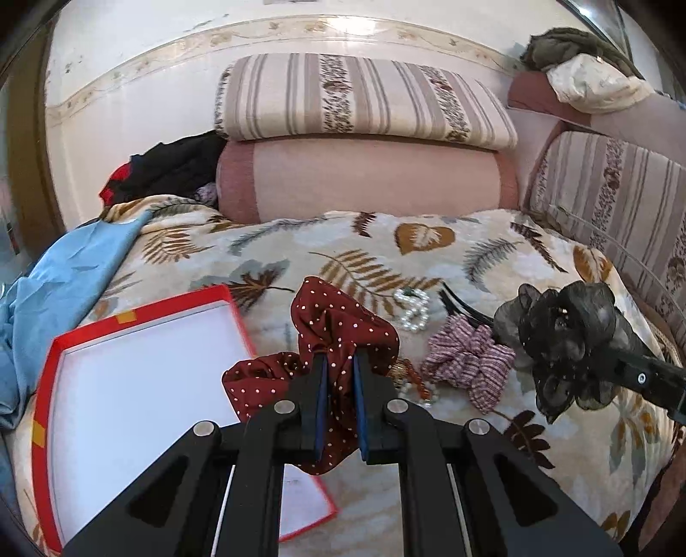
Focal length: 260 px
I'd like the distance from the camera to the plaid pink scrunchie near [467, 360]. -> 20.7 centimeters
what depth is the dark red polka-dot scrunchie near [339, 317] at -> 12.1 centimeters
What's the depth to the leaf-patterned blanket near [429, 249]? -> 42.4 centimeters
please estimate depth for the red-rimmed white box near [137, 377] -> 19.0 centimeters
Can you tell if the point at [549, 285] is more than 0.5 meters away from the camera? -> no
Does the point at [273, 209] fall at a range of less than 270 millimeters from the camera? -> no
